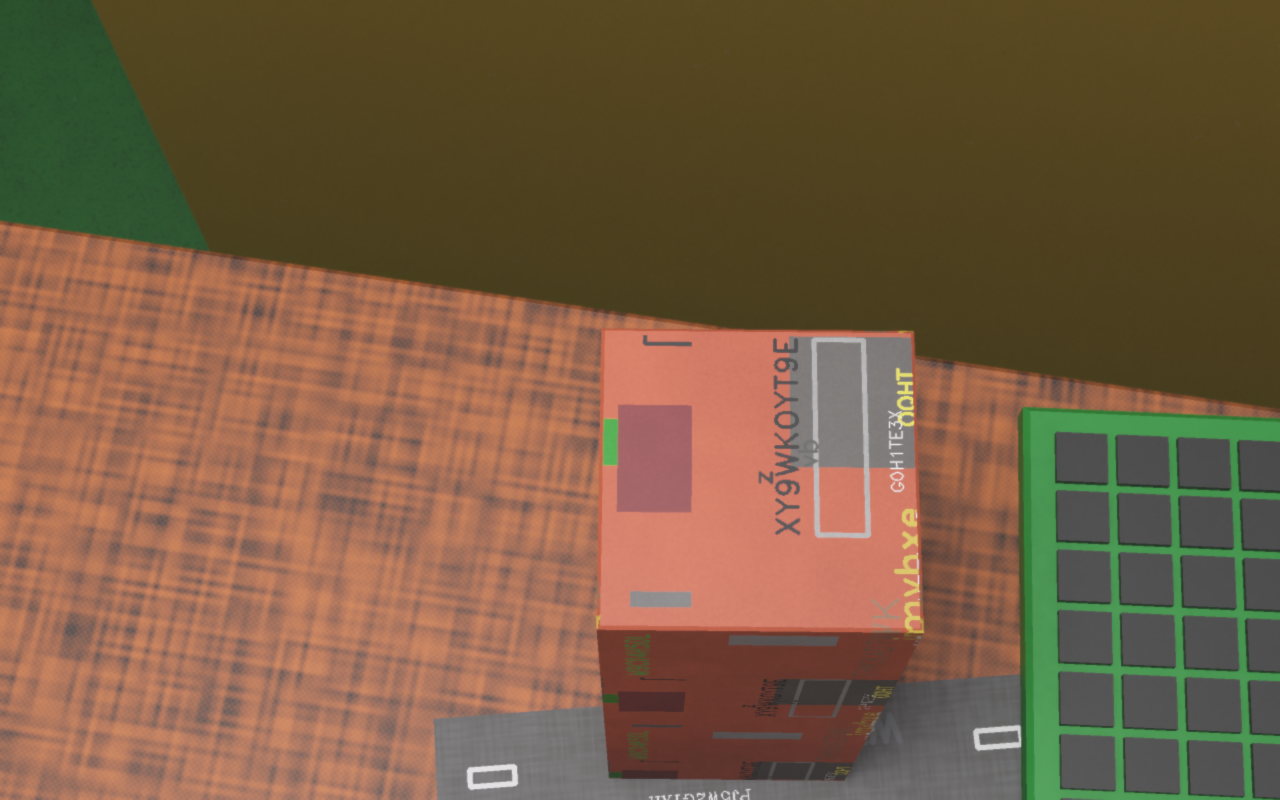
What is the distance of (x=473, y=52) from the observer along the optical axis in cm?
100.2

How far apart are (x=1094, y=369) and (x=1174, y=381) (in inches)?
1.79

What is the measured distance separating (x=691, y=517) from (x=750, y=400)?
0.031 m

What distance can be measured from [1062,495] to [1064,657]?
0.051 meters

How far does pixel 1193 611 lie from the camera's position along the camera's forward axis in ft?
2.200

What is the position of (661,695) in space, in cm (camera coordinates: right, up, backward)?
(0.5, -7.4, -54.7)

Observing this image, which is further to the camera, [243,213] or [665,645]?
[243,213]

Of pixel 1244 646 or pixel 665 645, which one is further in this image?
pixel 1244 646

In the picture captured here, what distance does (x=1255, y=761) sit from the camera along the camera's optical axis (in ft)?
2.141

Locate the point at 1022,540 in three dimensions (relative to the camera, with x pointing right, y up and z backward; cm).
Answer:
(11.9, -4.4, -68.3)

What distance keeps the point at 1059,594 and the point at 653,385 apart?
0.221m

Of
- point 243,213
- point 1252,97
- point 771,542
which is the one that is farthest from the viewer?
point 243,213

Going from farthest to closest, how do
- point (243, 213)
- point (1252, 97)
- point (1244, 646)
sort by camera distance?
point (243, 213) > point (1252, 97) > point (1244, 646)

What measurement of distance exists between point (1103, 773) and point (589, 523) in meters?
0.175

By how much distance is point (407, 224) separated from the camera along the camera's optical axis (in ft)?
3.956

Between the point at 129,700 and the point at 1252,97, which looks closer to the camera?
the point at 129,700

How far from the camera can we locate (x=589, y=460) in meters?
0.702

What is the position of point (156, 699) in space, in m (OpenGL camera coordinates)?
(-0.149, -0.092, -0.677)

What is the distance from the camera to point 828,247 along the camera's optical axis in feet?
3.758

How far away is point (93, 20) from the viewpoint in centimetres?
145.5

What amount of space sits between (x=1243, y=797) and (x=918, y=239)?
0.508 metres

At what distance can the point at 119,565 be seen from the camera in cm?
69.1

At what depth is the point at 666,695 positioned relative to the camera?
0.547 meters
